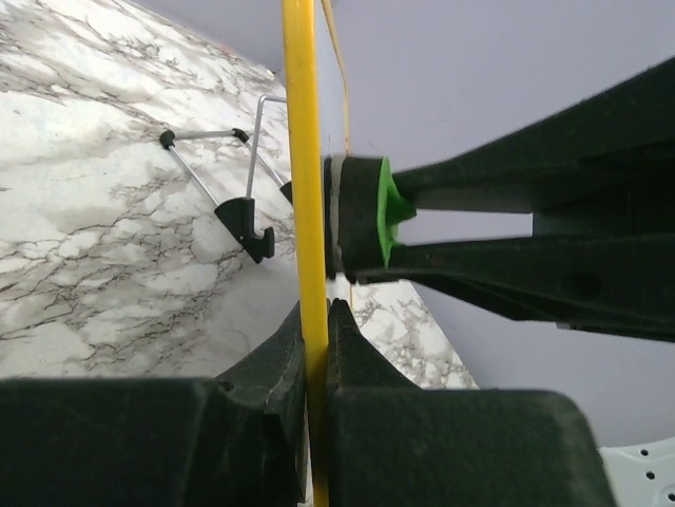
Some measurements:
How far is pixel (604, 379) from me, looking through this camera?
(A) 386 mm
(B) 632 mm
(B)

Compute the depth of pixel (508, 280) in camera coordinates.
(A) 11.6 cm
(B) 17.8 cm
(A)

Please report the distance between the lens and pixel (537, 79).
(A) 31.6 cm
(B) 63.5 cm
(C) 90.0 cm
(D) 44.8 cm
(B)

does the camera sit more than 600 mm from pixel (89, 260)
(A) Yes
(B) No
(B)

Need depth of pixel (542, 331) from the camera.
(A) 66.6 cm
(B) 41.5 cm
(A)

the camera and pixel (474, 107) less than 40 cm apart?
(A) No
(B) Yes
(A)

